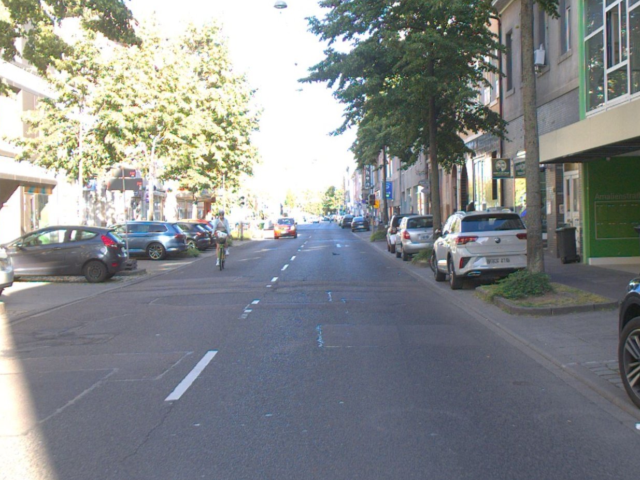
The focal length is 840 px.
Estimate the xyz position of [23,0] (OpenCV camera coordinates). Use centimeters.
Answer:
(-521, -401, 1479)

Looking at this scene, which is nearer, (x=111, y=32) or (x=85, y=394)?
(x=85, y=394)

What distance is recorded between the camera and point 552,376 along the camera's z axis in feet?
26.1

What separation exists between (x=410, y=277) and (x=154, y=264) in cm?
1181

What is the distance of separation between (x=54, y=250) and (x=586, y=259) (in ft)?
45.2

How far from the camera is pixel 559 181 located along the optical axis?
24.3m

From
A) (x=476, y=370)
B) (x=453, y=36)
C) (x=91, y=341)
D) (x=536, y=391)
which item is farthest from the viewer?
(x=453, y=36)

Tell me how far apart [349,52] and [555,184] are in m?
7.23

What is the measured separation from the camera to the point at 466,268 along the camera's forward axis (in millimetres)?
16714

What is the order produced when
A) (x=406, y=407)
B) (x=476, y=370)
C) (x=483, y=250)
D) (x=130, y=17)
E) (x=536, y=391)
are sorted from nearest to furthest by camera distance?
(x=406, y=407) → (x=536, y=391) → (x=476, y=370) → (x=130, y=17) → (x=483, y=250)

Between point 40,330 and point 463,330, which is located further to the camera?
point 40,330

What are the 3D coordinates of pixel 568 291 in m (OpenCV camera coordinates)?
(4.05, 0.80, 13.56)

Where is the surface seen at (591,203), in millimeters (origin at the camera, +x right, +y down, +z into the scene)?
(6971, -875, 21200)

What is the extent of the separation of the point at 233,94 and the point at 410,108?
2150cm

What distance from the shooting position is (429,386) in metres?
7.47

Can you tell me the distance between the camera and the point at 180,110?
35.5m

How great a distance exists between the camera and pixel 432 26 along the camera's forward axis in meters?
23.7

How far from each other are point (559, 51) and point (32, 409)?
20.2 m

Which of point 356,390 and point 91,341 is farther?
point 91,341

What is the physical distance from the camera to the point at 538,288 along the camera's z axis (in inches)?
538

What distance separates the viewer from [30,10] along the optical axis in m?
15.0

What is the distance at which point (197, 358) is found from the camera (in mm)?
9099

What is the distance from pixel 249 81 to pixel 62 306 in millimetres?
33173
